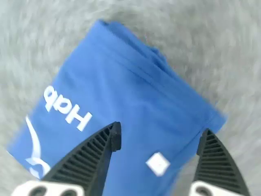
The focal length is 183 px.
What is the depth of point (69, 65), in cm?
18.5
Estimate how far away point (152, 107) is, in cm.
18.3
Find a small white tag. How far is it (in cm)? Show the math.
Position in the image: (158, 163)
Endpoints: (150, 156), (165, 171)
Size in pixels = √((165 - 150)² + (171 - 156)²) = 21 px
Real size ≈ 2.0 cm
Depth = focal length × real size / size in pixels = 183 × 2.0 / 21 = 17.4 cm
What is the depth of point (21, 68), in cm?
18.9
